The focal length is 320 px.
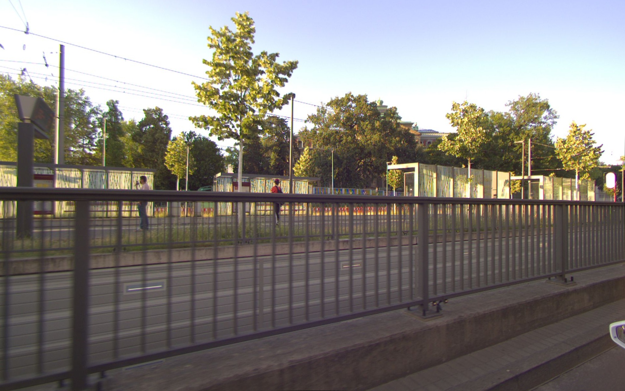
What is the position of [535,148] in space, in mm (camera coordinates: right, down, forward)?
(43006, -9301, 62506)

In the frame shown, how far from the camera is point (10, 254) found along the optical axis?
18.7ft

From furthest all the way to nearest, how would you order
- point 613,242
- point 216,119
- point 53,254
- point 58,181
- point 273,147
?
1. point 273,147
2. point 58,181
3. point 216,119
4. point 53,254
5. point 613,242

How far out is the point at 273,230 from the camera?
9227 mm

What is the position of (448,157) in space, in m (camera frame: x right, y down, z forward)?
(28.26, -8.29, 67.99)

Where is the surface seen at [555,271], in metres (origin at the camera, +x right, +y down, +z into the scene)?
(2.96, 0.87, 3.95)

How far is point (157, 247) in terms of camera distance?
6.57m

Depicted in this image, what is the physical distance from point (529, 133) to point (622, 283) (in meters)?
73.0

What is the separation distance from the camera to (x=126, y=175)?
62.9 ft

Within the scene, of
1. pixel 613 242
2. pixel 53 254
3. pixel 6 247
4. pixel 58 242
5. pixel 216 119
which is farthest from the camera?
pixel 216 119

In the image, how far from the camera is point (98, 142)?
5273 centimetres

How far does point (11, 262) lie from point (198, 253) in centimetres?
296

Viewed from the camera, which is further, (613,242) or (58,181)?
(58,181)

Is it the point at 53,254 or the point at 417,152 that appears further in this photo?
the point at 417,152

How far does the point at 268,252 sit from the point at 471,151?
10395 mm

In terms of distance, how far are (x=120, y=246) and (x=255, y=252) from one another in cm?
272

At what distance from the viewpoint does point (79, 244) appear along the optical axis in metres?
6.91

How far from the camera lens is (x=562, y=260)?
410cm

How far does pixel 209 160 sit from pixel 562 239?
192 feet

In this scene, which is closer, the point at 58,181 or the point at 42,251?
the point at 42,251

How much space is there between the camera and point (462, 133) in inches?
540

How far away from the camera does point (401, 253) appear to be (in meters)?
9.58

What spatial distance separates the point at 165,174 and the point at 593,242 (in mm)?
65582
